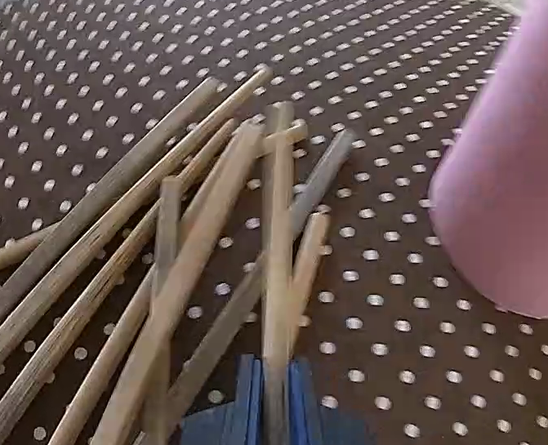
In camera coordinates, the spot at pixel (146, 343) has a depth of 5.0 in.
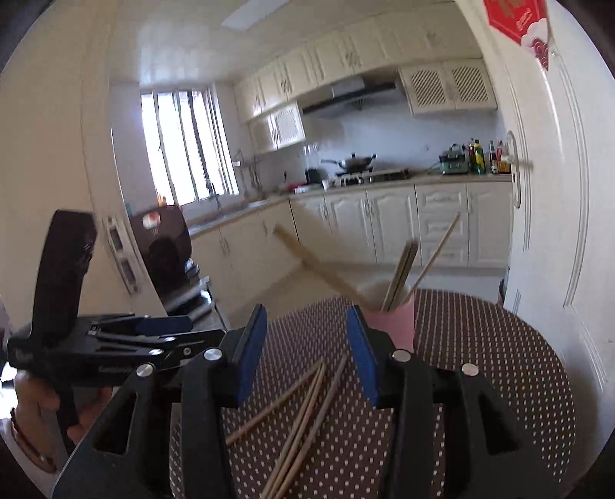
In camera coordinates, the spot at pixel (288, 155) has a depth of 101.7 in.
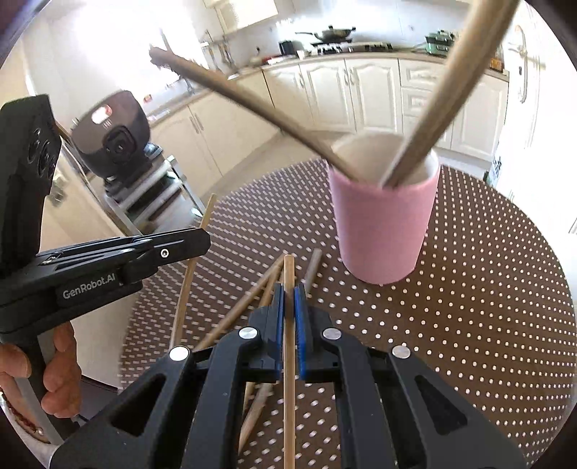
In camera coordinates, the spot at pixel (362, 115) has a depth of 57.7 in.
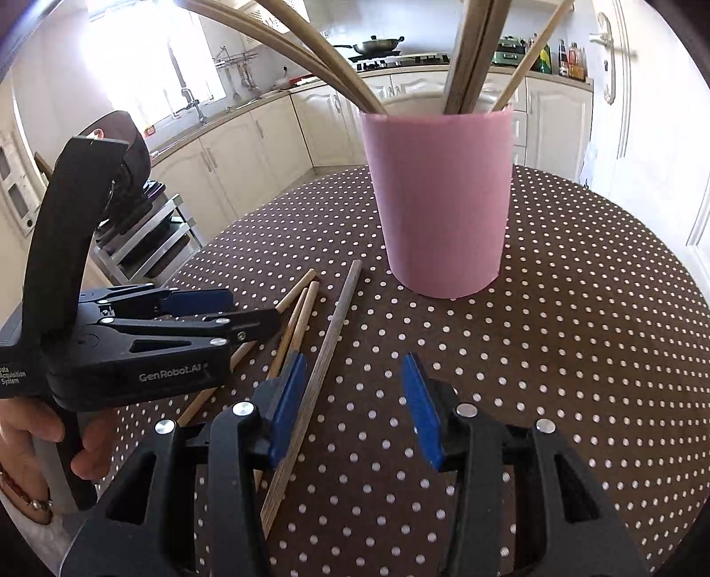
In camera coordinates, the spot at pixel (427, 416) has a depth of 3.1 in.
